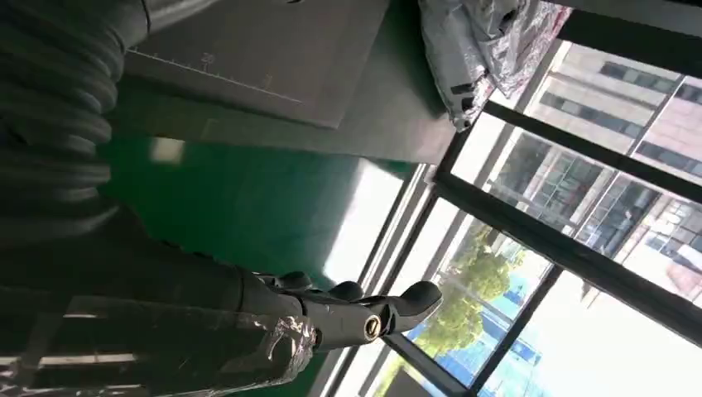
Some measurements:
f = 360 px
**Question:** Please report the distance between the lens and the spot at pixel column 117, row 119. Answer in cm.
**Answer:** 22.3 cm

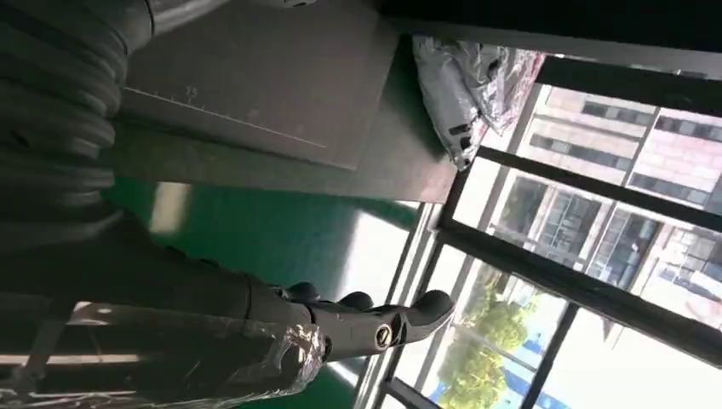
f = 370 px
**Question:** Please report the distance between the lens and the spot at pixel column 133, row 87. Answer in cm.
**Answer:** 20.5 cm

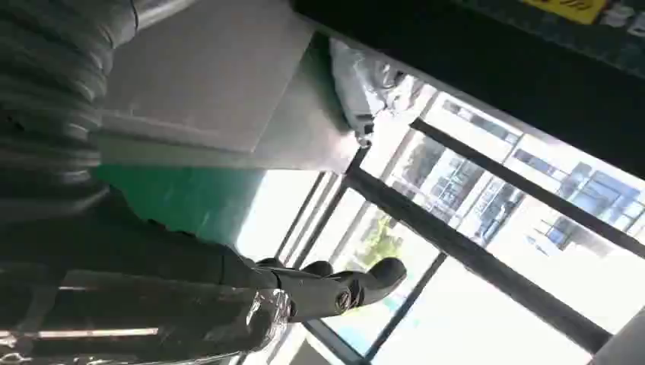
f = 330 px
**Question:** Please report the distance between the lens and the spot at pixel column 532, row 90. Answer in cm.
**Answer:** 22.6 cm

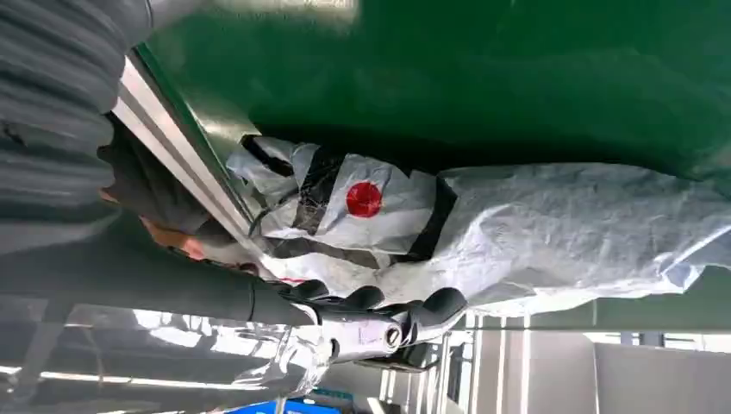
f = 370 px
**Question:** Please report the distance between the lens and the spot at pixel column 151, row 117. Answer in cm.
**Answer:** 23.5 cm

